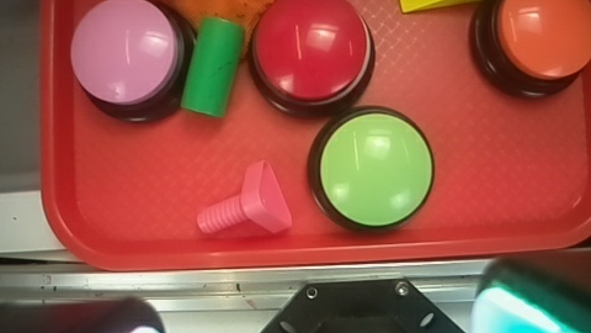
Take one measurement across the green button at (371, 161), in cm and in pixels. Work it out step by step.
True span ≈ 7.9 cm
Opposite edges: (371, 107), (371, 230)
Apparent span = 230 - 107 = 123 px
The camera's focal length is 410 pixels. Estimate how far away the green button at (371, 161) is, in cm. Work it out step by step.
Distance from the camera = focal length × true span / apparent span = 410 × 7.9 / 123 = 26.3 cm
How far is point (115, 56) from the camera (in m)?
0.25
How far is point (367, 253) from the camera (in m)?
0.28
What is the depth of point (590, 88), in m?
0.30
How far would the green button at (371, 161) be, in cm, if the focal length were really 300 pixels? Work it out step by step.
Distance from the camera = focal length × true span / apparent span = 300 × 7.9 / 123 = 19.3 cm
